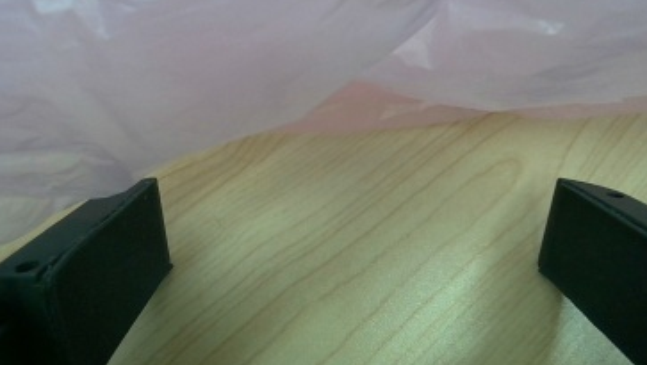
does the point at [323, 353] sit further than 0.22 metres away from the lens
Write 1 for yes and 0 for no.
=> 0
